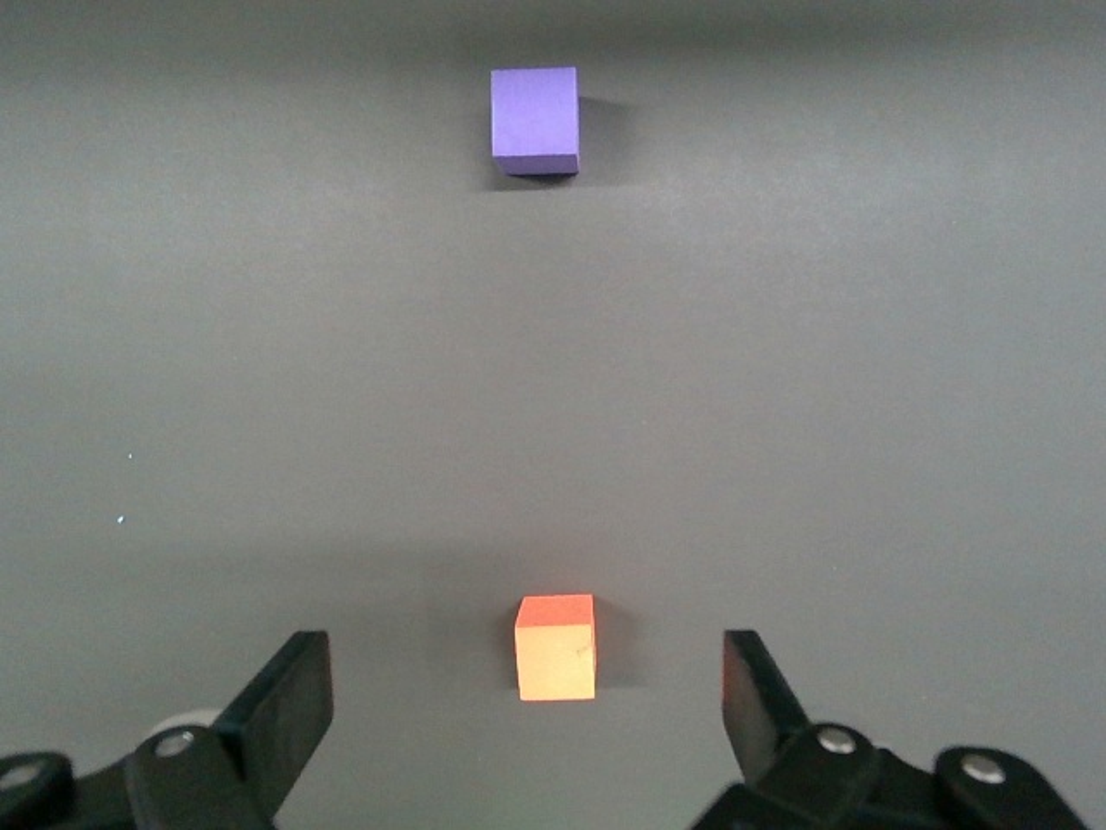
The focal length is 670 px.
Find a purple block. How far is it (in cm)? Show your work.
Location: (536, 102)
Endpoints: (534, 70), (534, 173)
Apparent size = 173 - 70 = 103 px
Actual size ≈ 7.1 cm
Depth = focal length · actual size / apparent size = 670 · 7.1 / 103 = 46.2 cm
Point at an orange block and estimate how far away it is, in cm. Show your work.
Location: (555, 626)
Endpoints: (555, 597), (555, 699)
Apparent size = 699 - 597 = 102 px
Actual size ≈ 8.1 cm
Depth = focal length · actual size / apparent size = 670 · 8.1 / 102 = 53.2 cm
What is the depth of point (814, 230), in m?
0.528
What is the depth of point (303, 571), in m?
0.593
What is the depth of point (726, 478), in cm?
55.7
